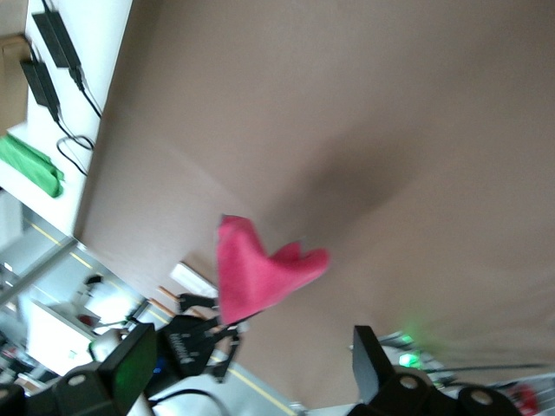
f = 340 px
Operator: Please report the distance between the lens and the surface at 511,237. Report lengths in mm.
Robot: around 592 millimeters
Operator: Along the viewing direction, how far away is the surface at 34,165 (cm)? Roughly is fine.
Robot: around 101 centimeters
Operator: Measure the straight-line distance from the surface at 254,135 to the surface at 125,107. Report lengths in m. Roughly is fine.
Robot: around 0.33 meters
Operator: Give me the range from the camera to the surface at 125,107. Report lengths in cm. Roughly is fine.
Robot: around 77 centimeters
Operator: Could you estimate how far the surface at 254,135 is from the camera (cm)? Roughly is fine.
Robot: around 68 centimeters
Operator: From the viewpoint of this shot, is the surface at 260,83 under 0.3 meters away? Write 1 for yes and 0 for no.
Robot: 0
